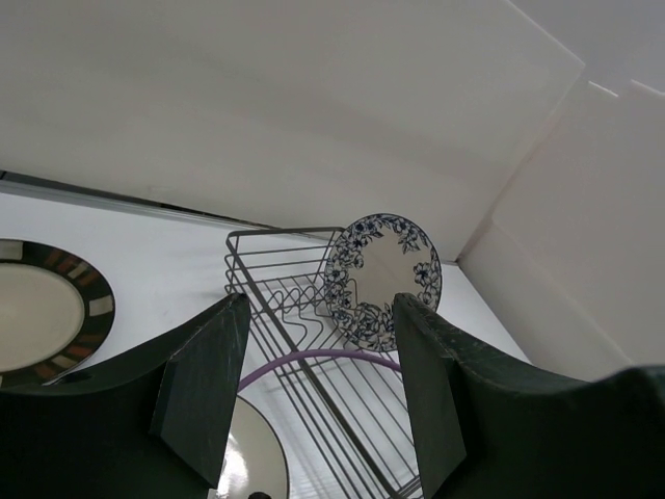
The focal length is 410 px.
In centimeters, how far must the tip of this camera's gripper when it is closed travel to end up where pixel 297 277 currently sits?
60.0

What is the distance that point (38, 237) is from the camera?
55.3 cm

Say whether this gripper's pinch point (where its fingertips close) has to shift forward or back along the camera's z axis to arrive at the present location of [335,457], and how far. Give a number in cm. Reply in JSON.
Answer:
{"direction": "forward", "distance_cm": 34.8}

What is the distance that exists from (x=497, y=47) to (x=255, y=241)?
0.589 metres

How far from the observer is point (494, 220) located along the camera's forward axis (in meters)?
1.057

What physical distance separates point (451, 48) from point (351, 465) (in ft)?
2.308

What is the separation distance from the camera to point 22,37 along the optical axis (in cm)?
52.1

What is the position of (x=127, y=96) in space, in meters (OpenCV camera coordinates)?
(-0.312, -0.239, 0.604)

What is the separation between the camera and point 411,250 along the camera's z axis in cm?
60.3

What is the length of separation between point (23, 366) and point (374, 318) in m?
0.443

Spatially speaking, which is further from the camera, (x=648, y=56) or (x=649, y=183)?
(x=648, y=56)

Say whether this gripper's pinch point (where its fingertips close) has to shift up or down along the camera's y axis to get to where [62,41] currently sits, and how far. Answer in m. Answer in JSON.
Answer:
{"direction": "up", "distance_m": 0.302}

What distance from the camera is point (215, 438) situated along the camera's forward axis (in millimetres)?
108

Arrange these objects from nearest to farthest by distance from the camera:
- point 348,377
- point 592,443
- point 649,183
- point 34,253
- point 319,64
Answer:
point 592,443 → point 34,253 → point 348,377 → point 319,64 → point 649,183

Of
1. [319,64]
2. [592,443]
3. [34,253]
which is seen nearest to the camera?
[592,443]

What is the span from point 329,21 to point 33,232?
53.5 cm

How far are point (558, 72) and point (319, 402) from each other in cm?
82.4

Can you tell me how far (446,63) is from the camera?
750 mm

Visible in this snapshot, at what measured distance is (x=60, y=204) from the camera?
24.40 inches

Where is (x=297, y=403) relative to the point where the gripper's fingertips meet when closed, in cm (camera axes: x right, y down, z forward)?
(-4.4, 18.1, 38.8)

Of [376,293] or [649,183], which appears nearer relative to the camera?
[376,293]

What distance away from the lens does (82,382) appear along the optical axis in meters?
0.070

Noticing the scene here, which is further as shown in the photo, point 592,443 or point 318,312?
point 318,312

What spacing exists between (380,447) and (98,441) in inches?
21.42

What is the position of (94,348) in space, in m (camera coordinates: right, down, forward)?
(-0.269, 0.104, 0.448)

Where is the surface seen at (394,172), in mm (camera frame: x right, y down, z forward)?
(126, -178, 870)

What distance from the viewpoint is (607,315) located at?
2.629 ft
